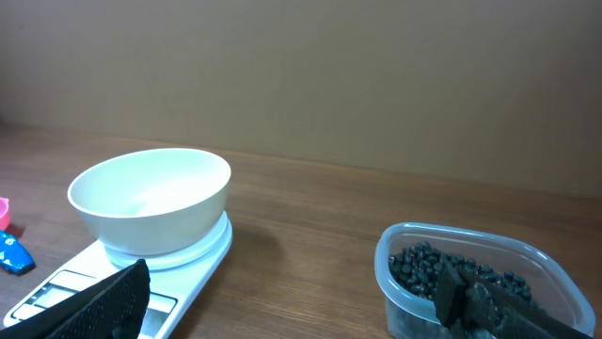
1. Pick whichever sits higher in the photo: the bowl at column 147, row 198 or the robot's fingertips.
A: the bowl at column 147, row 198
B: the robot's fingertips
A
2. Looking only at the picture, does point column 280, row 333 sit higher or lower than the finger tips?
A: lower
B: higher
A
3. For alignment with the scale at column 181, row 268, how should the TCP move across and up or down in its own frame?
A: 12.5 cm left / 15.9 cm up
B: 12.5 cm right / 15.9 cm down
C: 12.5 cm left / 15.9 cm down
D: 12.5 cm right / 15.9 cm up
C
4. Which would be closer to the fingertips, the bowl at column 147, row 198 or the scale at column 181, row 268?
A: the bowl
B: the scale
B
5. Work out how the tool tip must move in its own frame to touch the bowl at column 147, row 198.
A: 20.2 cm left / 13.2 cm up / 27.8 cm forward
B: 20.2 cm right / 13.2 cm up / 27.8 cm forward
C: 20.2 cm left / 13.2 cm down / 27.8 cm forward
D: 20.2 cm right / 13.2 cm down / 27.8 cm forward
C
